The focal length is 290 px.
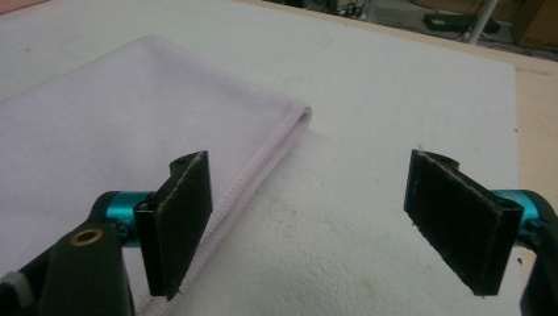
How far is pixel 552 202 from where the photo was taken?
0.19 meters

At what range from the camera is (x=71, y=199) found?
183mm

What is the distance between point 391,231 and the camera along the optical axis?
0.17m

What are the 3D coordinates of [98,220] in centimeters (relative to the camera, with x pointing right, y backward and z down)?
(-4.6, -7.3, 1.6)

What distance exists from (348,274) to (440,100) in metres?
0.19

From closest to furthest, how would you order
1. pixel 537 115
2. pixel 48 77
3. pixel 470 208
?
pixel 470 208, pixel 537 115, pixel 48 77

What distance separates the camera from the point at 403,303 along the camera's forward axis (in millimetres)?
144

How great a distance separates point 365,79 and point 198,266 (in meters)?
0.23

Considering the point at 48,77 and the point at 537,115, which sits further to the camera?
the point at 48,77

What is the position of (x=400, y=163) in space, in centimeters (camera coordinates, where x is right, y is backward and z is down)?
(8.9, -20.9, 0.5)

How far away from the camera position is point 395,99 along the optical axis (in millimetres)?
264

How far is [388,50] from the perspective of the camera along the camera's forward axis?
1.074ft

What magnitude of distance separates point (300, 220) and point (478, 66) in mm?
273

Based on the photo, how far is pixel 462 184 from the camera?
0.07 metres

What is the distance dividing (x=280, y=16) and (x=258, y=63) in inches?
5.23

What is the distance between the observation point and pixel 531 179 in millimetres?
201

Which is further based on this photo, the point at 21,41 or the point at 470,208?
the point at 21,41

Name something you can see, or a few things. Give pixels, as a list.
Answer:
- folded pale lilac cloth (124, 124)
